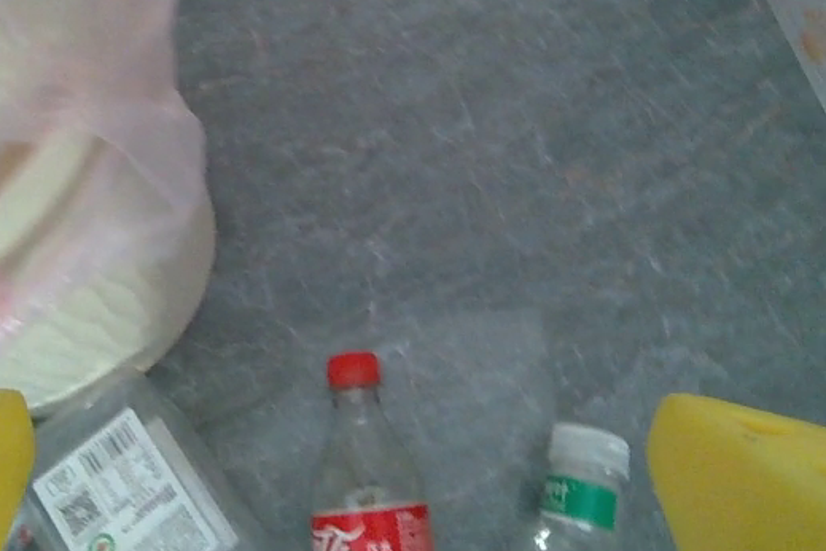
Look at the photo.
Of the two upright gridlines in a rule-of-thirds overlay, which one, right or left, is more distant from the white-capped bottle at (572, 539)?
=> Left
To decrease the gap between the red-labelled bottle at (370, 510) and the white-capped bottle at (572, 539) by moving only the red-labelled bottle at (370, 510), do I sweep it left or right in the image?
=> Right
